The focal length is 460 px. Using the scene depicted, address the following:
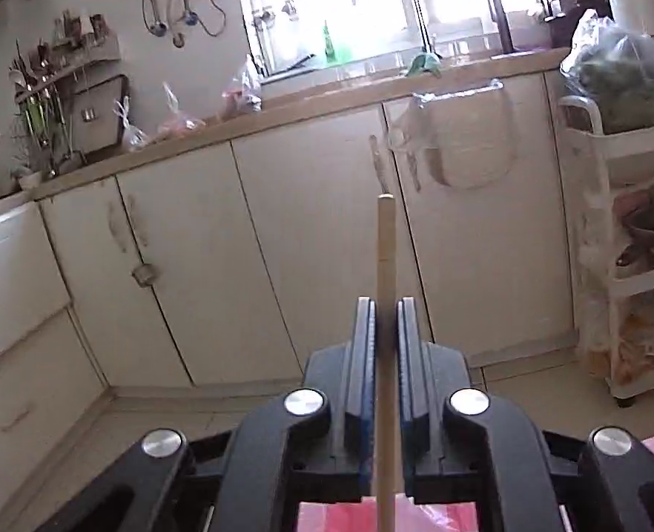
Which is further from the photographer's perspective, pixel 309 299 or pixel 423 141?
pixel 309 299

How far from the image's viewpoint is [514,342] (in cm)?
118.2

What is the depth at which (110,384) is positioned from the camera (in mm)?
1498

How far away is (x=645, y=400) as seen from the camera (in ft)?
2.520

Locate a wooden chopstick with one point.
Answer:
(385, 299)

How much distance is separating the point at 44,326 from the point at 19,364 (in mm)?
170

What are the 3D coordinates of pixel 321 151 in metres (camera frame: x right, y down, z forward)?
(-0.016, -0.277, 1.094)

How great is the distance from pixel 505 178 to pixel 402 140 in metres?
0.258

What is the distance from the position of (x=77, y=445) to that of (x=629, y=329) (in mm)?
1568

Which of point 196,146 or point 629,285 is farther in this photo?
point 196,146

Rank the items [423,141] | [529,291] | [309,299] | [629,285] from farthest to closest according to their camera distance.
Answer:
[309,299]
[529,291]
[423,141]
[629,285]

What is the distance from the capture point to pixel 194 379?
1423 millimetres

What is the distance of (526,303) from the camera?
1.124m

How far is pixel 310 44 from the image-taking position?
1.461m

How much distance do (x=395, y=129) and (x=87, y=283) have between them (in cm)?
106.0

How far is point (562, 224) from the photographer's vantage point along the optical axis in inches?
39.83

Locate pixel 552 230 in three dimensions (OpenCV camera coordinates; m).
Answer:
(0.550, -0.077, 1.022)

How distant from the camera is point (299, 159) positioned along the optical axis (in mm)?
1108
